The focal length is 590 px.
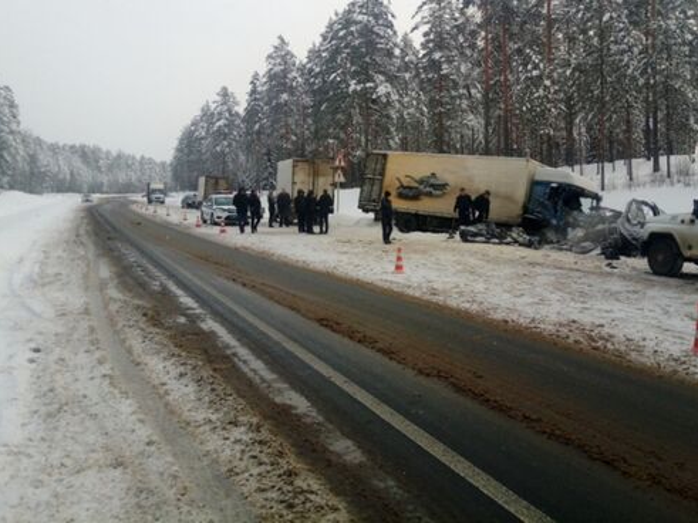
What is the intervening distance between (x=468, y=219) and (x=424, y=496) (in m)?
20.6

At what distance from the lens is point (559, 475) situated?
3.91m

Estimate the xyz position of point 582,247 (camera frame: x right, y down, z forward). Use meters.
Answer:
(7.76, -0.45, 19.51)

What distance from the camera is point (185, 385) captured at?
225 inches

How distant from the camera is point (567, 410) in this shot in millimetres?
5175

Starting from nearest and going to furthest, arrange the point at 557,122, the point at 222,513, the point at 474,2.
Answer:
the point at 222,513 → the point at 474,2 → the point at 557,122

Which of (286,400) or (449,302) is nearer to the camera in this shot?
(286,400)

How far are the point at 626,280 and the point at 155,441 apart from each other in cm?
1175

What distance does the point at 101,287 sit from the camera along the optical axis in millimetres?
11452

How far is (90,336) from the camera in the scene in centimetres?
769

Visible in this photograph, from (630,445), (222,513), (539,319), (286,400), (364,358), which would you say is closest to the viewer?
(222,513)

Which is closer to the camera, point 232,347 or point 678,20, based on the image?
point 232,347

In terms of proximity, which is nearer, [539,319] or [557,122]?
[539,319]

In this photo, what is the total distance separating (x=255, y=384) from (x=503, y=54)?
3734cm

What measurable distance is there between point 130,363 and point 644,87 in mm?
47298

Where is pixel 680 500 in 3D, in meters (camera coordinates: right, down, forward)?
(2.04, 1.48, 3.60)

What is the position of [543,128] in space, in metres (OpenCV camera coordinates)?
(14.56, -9.94, 43.92)

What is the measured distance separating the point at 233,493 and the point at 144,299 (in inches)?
284

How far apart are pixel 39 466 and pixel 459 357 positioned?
14.5ft

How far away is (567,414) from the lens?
507 cm

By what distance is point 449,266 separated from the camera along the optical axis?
15.5 m

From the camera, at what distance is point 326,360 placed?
6.60 m

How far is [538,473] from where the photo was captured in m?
3.91
